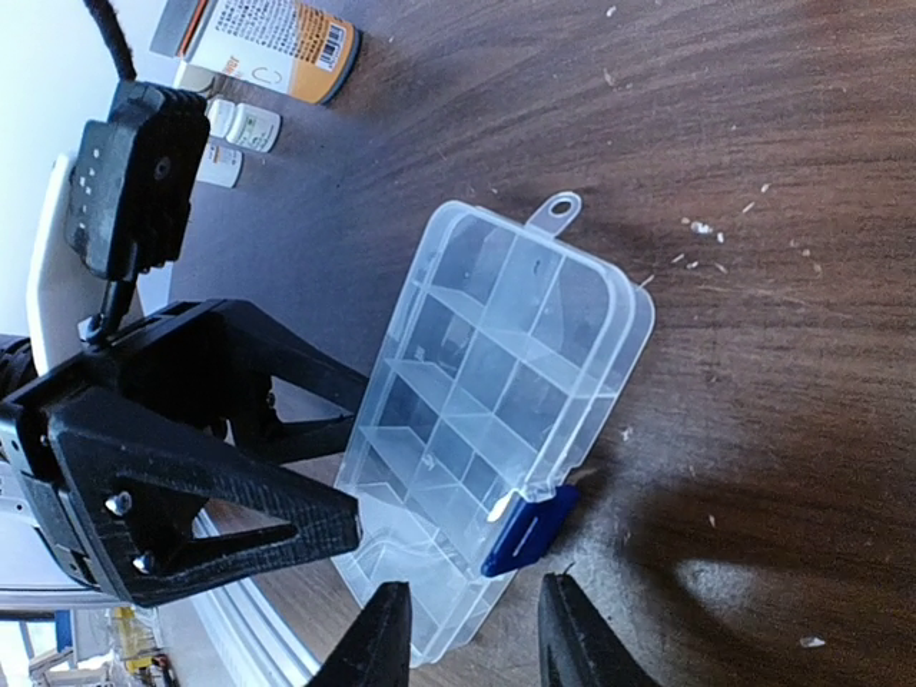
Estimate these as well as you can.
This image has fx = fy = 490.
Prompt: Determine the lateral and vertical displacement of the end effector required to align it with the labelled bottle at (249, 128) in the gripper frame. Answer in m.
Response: Left: 0.151 metres, up: 0.104 metres

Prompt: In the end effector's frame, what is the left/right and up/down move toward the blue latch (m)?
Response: Right: 0.014 metres, up: 0.004 metres

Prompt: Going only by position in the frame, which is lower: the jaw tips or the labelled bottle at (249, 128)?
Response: The jaw tips

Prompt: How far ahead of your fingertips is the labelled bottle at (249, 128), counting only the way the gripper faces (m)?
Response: Roughly 0.262 metres

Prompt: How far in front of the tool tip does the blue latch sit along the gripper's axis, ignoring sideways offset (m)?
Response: Roughly 0.018 metres

